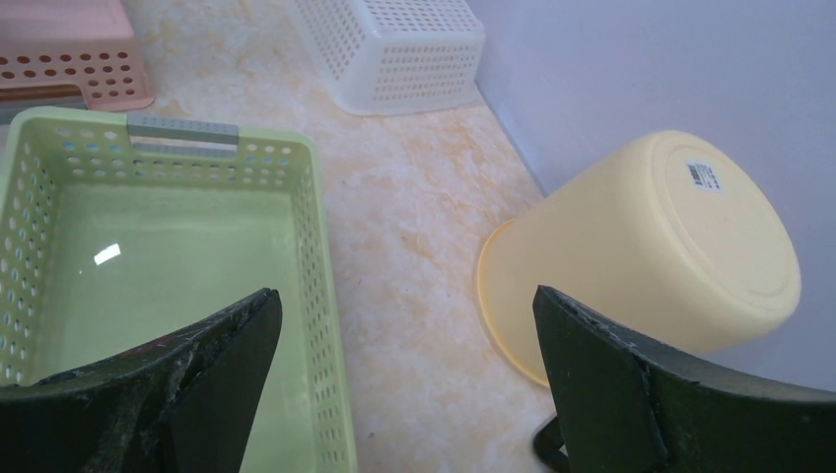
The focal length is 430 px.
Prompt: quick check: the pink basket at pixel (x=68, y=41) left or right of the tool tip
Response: Looks like left.

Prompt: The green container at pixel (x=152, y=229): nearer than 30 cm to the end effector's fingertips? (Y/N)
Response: N.

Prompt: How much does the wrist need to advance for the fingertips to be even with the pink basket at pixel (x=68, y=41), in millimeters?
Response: It's 294 mm.

